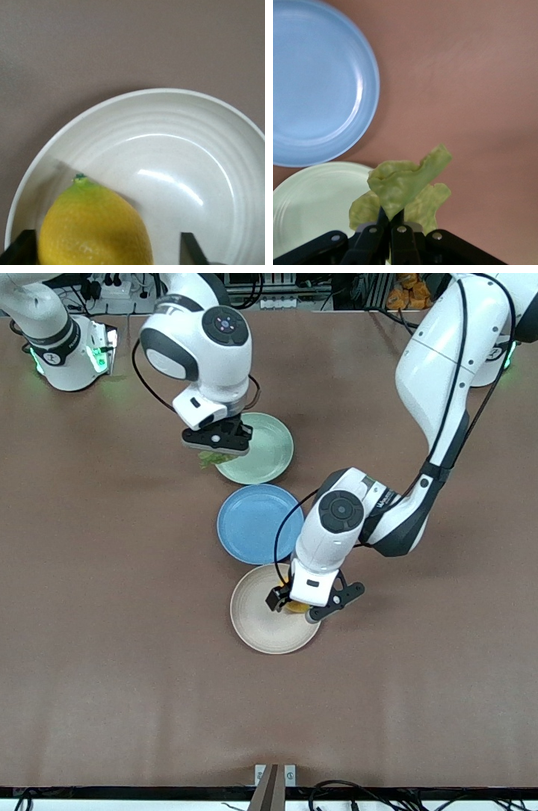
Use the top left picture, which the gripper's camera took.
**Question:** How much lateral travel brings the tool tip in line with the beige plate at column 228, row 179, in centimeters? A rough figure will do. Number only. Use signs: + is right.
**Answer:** +9

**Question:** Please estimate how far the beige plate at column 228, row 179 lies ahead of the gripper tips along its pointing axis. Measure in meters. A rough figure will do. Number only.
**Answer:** 0.03

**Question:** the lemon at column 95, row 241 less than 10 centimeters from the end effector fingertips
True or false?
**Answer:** True

